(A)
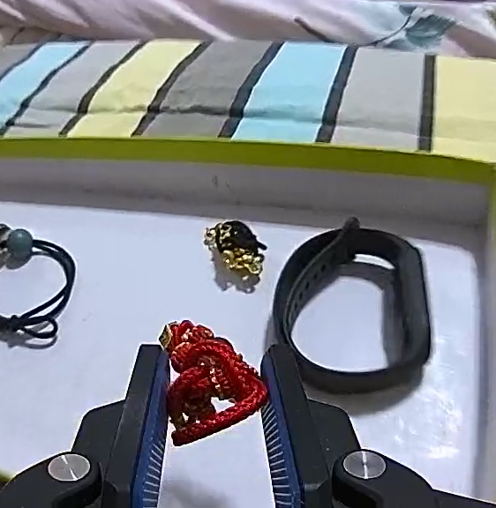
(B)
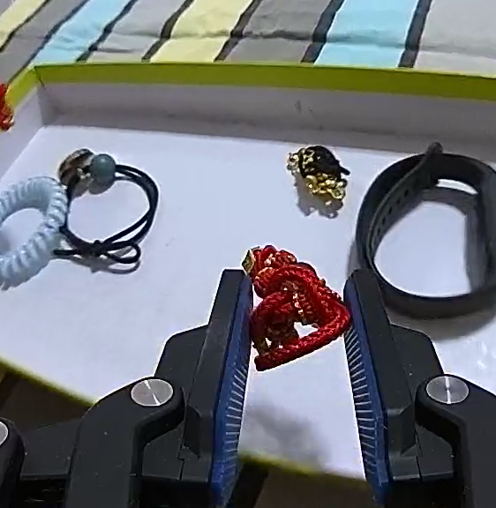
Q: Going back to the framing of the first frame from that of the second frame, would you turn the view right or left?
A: right
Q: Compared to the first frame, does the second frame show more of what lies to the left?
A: yes
